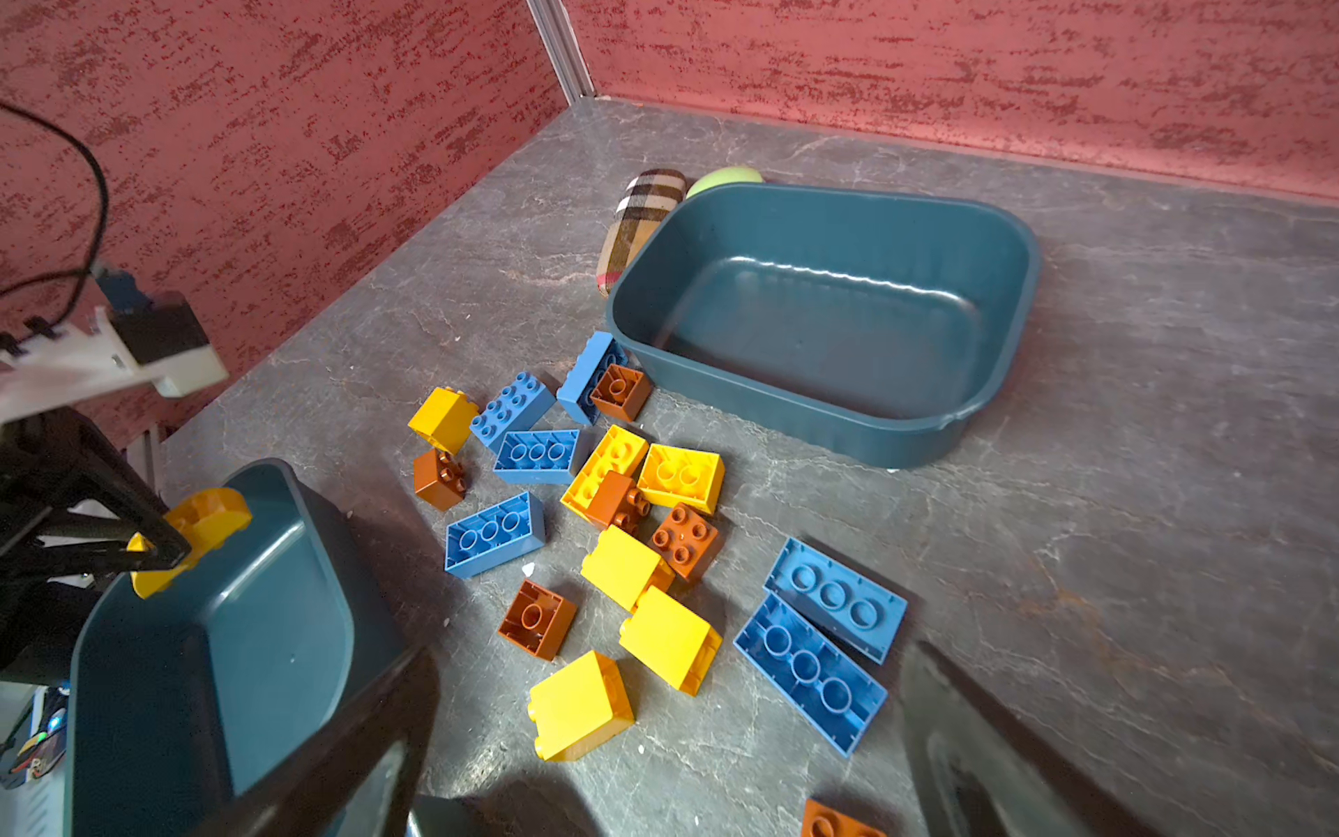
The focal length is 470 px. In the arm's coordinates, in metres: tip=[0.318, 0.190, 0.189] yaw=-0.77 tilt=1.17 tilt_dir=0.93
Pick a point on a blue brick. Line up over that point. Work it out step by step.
Blue brick: at (797, 658)
Where the gripper would land: (765, 751)
Gap right in the picture ≈ 0.022 m
Gap up in the picture ≈ 0.033 m
Picture right, in the arm's axes = (cos(yaw), sin(yaw)) = (cos(-0.77), sin(-0.77)) = (0.718, -0.696)
Picture up, in the arm's axes = (-sin(yaw), cos(yaw)) = (0.696, 0.718)
Move = gap right × picture right + gap up × picture up = 0.022 × (0.718, -0.696) + 0.033 × (0.696, 0.718) = (0.039, 0.008) m
New position = tip + move = (0.318, 0.190) + (0.039, 0.008) = (0.357, 0.198) m
Distance to move = √(0.039² + 0.008²) = 0.040 m
Already lined up (within 0.02 m)? 0.040 ≥ 0.02, so no
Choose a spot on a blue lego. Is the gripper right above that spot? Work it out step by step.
Blue lego: at (834, 597)
Where the gripper would land: (765, 751)
Gap right in the picture ≈ 0.046 m
Gap up in the picture ≈ 0.060 m
Picture right, in the arm's axes = (cos(yaw), sin(yaw)) = (cos(-0.77), sin(-0.77)) = (0.718, -0.696)
Picture up, in the arm's axes = (-sin(yaw), cos(yaw)) = (0.696, 0.718)
Move = gap right × picture right + gap up × picture up = 0.046 × (0.718, -0.696) + 0.060 × (0.696, 0.718) = (0.075, 0.011) m
New position = tip + move = (0.318, 0.190) + (0.075, 0.011) = (0.393, 0.201) m
Distance to move = √(0.075² + 0.011²) = 0.076 m
Lined up (within 0.02 m)? 0.076 ≥ 0.02, so no
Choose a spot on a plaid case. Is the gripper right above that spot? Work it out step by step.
Plaid case: at (653, 196)
Where the gripper would land: (765, 751)
Gap right in the picture ≈ -0.038 m
Gap up in the picture ≈ 0.407 m
Picture right, in the arm's axes = (cos(yaw), sin(yaw)) = (cos(-0.77), sin(-0.77)) = (0.718, -0.696)
Picture up, in the arm's axes = (-sin(yaw), cos(yaw)) = (0.696, 0.718)
Move = gap right × picture right + gap up × picture up = -0.038 × (0.718, -0.696) + 0.407 × (0.696, 0.718) = (0.256, 0.319) m
New position = tip + move = (0.318, 0.190) + (0.256, 0.319) = (0.574, 0.509) m
Distance to move = √(0.256² + 0.319²) = 0.409 m
Lined up (within 0.02 m)? 0.409 ≥ 0.02, so no
